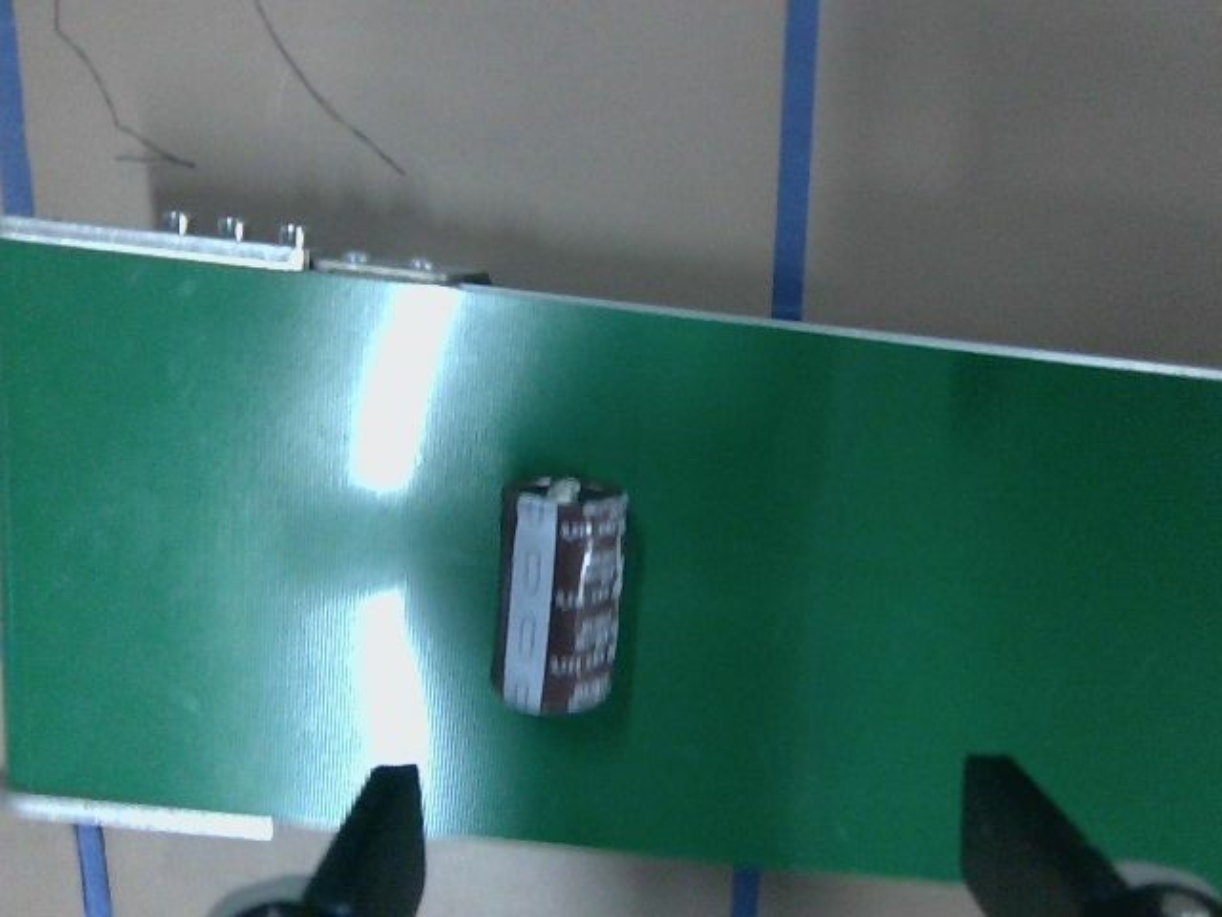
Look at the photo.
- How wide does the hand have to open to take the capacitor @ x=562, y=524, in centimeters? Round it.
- roughly 3 cm
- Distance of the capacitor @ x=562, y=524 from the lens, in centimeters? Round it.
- roughly 21 cm
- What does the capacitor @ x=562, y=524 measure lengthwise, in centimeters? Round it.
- roughly 6 cm
